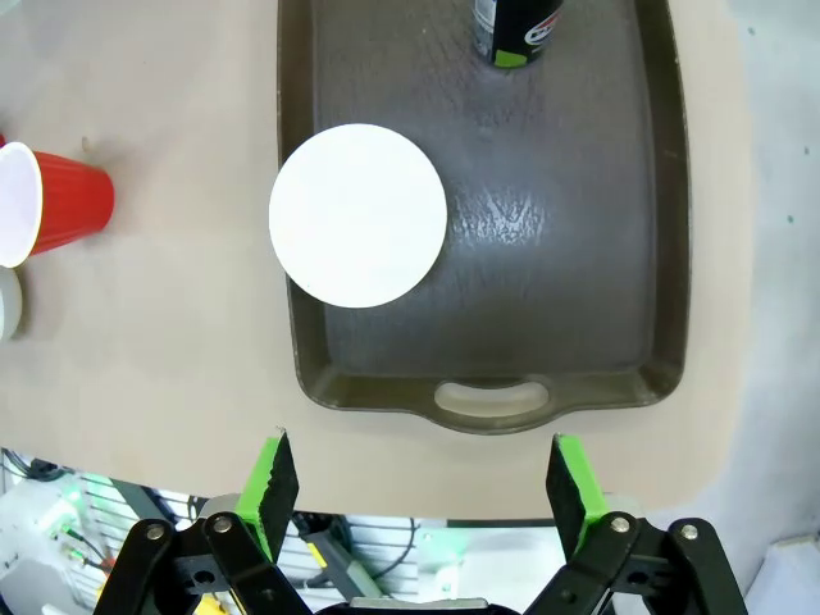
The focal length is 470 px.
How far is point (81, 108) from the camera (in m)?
0.338
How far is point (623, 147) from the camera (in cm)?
29.9
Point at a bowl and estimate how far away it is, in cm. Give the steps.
Pixel: (360, 215)
Edges: (358, 123), (358, 308)
Size in pixels = 308 - 123 = 185 px
Real size: about 11.5 cm
Depth = focal length * real size / size in pixels = 470 * 11.5 / 185 = 29.2 cm
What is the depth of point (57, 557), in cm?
57.0
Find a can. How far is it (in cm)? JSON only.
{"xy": [513, 28], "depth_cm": 22.8}
